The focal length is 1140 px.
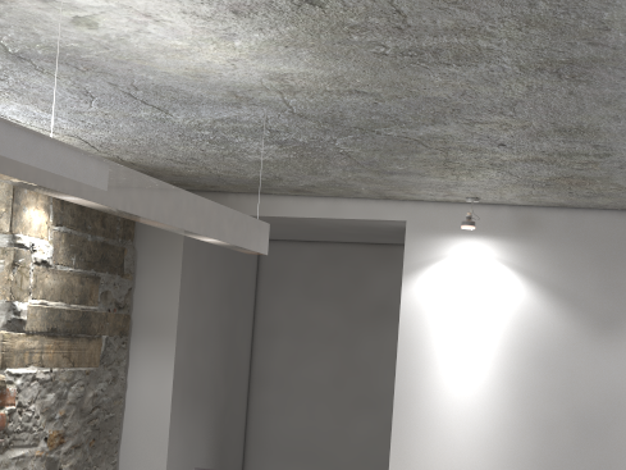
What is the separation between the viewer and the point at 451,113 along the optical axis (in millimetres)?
3931

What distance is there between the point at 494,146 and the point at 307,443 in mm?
3745

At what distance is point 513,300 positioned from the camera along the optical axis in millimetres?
6074

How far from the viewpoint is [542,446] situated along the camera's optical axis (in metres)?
5.95

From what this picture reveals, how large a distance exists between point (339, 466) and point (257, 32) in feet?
16.3

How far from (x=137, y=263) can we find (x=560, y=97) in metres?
3.65

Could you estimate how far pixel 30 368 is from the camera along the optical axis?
556 centimetres

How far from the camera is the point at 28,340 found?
5.54 meters

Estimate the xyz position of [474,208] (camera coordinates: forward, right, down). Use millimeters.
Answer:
(6190, 883, -148)

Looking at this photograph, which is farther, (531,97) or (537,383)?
(537,383)

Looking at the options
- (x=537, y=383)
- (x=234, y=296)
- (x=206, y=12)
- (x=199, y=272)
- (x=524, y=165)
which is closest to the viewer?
(x=206, y=12)

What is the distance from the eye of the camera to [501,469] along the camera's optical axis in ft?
19.7

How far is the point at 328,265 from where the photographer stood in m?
7.79

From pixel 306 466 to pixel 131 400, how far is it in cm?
160

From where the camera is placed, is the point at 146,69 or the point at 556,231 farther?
the point at 556,231

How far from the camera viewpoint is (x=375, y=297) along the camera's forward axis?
767 cm

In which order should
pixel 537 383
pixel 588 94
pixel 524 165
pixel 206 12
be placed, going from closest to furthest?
pixel 206 12, pixel 588 94, pixel 524 165, pixel 537 383

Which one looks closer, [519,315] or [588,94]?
[588,94]

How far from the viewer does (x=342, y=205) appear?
639 cm

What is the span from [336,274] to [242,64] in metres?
4.35

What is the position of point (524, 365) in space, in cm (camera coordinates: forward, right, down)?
(602, 114, 70)

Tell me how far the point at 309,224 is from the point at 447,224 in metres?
0.96

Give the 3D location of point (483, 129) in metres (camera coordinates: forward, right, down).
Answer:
(4.17, 0.63, -0.38)
